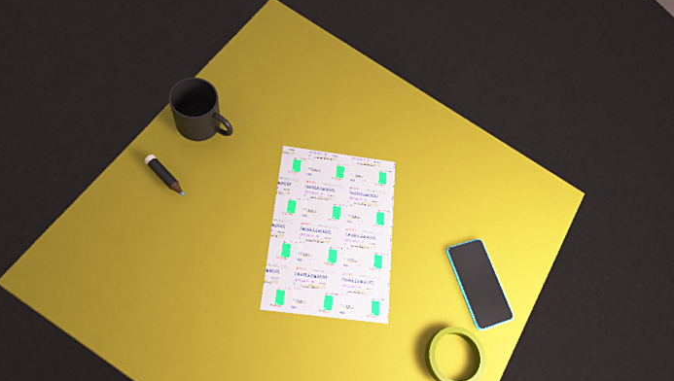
From the lens, the mug located at column 197, row 104 is about 93.7 cm away.
The phone located at column 479, row 284 has a depth from the camera of 88.5 cm.
Relative to the camera, the spot at column 382, row 27 is deeper than the spot at column 267, row 307 by 130.7 cm.
The camera sees the marker located at column 163, row 173 at a depth of 86.1 cm.
The range from the camera to the spot at column 373, row 173 is 94.3 cm.
The camera is separated from the spot at column 256, row 349 by 79.6 cm.
